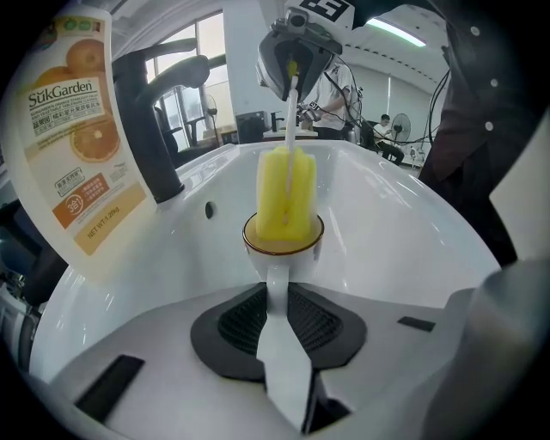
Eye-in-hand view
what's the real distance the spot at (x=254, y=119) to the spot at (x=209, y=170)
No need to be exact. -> The distance is about 2.9 metres.
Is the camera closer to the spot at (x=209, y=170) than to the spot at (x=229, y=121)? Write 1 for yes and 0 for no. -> 1
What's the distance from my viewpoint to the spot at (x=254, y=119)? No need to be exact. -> Roughly 2.3 metres from the viewpoint.
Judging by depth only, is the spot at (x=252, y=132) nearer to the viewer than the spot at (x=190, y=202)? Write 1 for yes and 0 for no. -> 0
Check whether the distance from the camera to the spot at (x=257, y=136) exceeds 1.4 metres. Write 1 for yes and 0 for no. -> 1
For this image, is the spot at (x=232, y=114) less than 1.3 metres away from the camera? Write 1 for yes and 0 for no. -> 0
